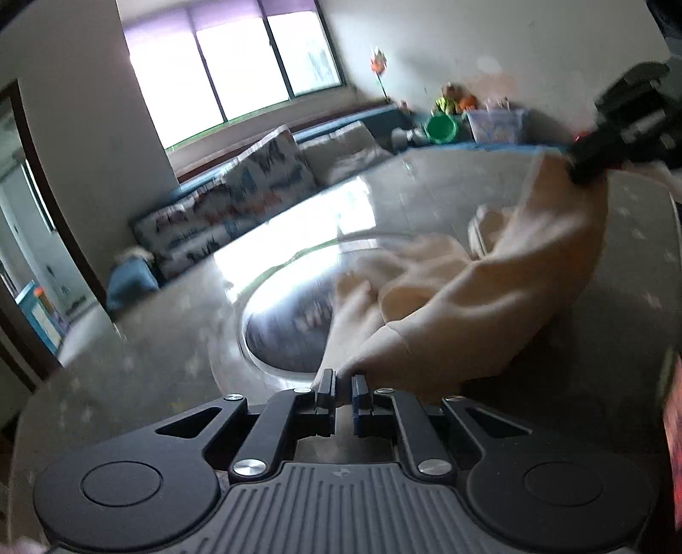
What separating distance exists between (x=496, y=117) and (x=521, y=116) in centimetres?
17.6

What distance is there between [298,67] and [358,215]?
291.4 cm

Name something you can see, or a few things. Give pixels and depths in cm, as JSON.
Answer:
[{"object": "cloth", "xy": [490, 290], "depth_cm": 17.0}]

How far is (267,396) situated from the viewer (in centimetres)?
25.9

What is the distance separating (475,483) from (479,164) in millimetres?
692

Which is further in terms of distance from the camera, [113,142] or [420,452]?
[113,142]

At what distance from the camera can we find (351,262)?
0.404 metres

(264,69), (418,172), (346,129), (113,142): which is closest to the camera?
(418,172)

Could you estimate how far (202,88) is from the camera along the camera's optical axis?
82.13 inches

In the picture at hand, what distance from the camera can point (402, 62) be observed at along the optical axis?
2.138m

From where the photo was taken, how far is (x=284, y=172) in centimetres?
183.5

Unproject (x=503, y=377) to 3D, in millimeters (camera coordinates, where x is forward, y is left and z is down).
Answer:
(206, -118, 58)

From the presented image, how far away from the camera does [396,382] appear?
0.538ft

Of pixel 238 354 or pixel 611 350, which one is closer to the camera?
pixel 611 350

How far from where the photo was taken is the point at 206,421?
8.3 cm

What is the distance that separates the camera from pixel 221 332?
0.358 m

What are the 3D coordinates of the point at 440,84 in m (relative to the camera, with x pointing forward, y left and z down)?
(2.035, -0.787, -1.730)

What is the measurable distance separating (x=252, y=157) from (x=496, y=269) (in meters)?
1.890
